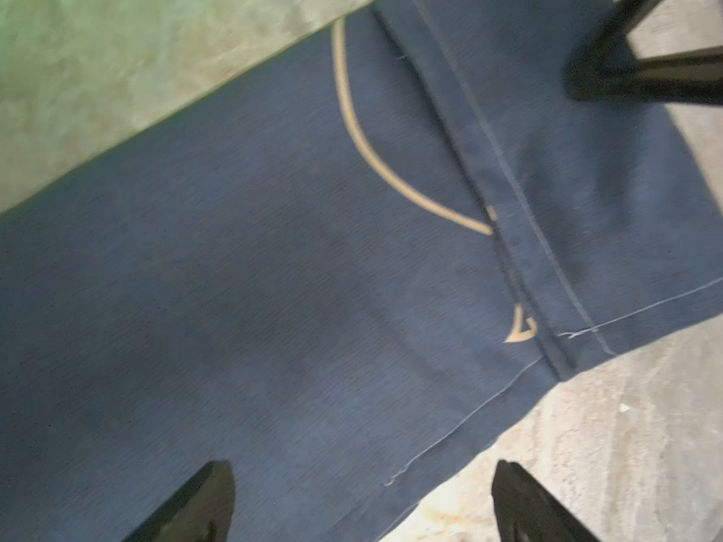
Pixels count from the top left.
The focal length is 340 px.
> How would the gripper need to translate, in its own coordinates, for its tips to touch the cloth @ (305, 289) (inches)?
It's 1.3 inches left, 0.1 inches up and 3.4 inches forward.
